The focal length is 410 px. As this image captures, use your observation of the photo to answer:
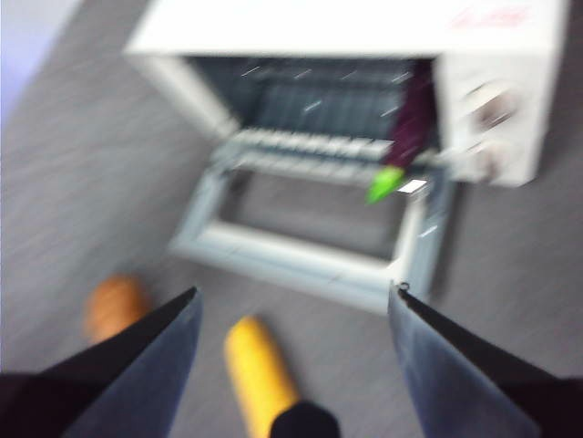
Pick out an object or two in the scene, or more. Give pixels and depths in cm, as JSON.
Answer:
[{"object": "oven", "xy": [364, 27], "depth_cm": 30.4}, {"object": "eggplant", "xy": [409, 128], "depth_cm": 36.5}]

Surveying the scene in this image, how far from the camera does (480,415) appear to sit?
0.08 m

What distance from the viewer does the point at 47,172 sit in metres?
0.70

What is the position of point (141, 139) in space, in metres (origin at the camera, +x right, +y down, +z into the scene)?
(-0.250, -0.125, 0.657)

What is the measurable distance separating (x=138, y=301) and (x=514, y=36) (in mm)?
454

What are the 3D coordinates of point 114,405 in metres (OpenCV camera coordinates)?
(-0.035, 0.035, 0.078)

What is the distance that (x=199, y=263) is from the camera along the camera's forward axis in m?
0.52

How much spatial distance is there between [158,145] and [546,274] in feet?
1.77

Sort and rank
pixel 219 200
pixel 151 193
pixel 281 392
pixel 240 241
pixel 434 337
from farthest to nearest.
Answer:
pixel 151 193, pixel 219 200, pixel 240 241, pixel 281 392, pixel 434 337

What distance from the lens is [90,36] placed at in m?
0.84

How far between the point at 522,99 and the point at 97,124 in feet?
2.17

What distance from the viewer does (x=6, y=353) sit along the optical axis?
56.4 centimetres

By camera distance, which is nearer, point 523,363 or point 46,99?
point 523,363

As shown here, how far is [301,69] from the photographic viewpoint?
537 mm

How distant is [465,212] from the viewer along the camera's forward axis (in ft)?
1.43

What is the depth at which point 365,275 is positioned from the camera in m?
0.39

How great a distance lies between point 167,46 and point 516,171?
1.128 ft

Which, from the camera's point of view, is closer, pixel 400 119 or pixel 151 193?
pixel 400 119
